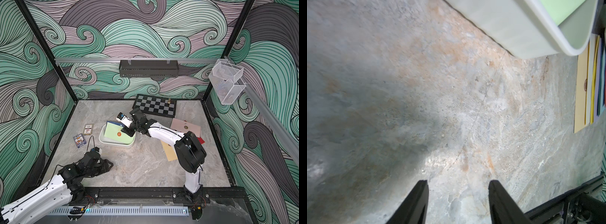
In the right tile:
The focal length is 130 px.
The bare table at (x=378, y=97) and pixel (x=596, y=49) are 50.6 centimetres apart.
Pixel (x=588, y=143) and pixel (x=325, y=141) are 57.8 centimetres apart.
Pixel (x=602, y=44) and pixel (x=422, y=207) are 55.2 centimetres apart.
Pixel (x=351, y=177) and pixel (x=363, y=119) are 4.3 centimetres apart.
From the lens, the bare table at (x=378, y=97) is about 10.2 centimetres away.
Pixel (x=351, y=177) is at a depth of 9.7 centimetres.
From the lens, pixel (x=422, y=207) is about 8.0 centimetres away.
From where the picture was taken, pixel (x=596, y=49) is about 32.7 centimetres away.
